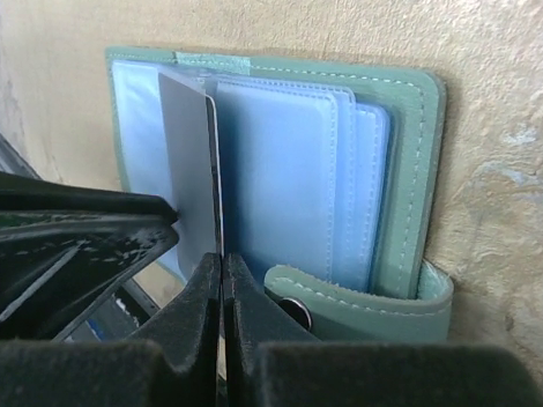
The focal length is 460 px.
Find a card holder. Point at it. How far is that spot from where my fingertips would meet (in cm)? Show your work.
Where the fingertips would meet: pixel (222, 262), depth ~ 15.0 cm
Card holder: pixel (361, 272), depth ~ 11.0 cm
Forward = object depth - fingertip depth = 11.0 - 15.0 = -4.0 cm
Right of the fingertips ~ 3.4 cm
Down from the fingertips ~ -0.2 cm
Distance = sqrt(forward**2 + right**2 + down**2) = sqrt((-4.0)**2 + 3.4**2 + (-0.2)**2) = 5.3 cm
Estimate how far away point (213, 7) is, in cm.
14.3
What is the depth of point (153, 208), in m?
0.179
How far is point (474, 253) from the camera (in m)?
0.093
